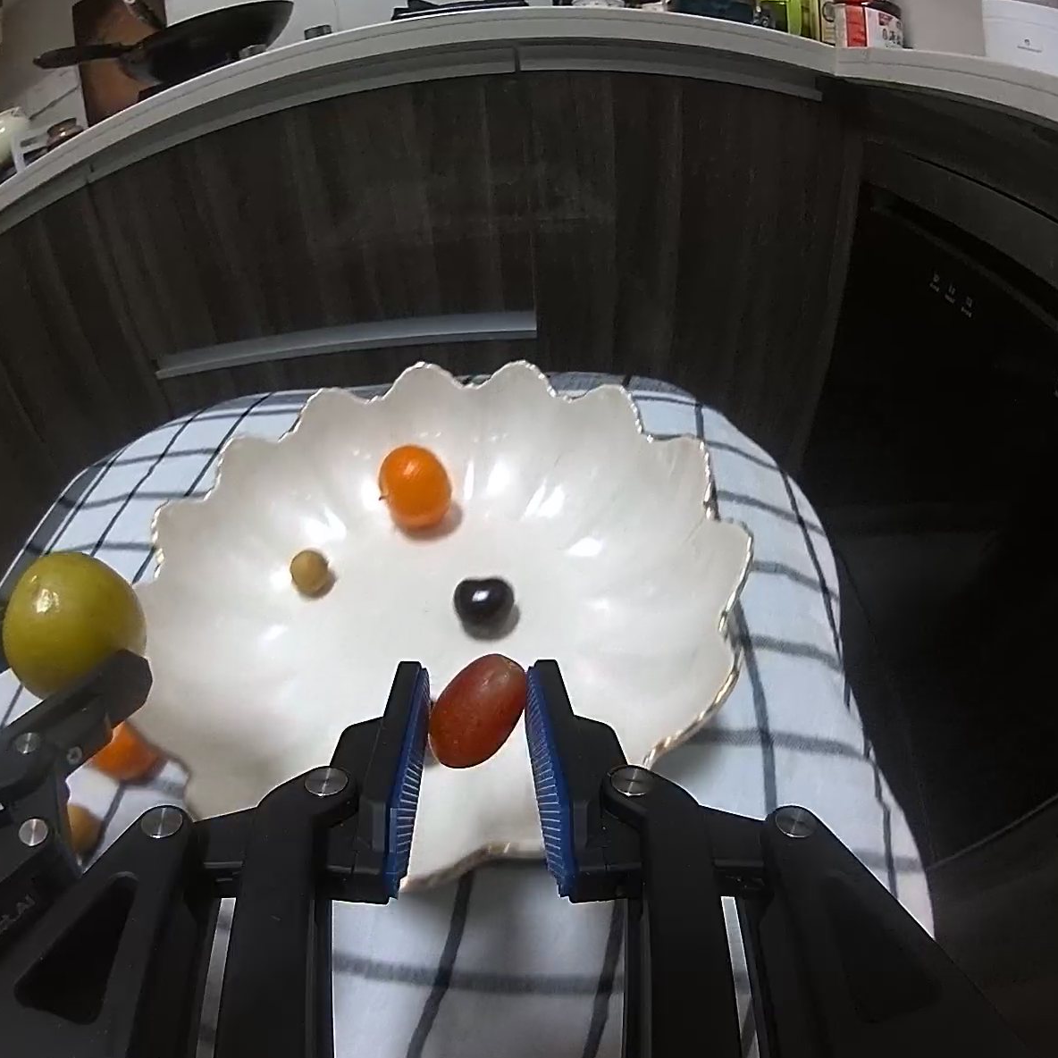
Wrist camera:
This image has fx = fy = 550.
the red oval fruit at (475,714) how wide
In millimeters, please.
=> Approx. 17 millimeters.
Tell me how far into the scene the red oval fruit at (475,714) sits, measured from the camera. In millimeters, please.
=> Approx. 107 millimeters.
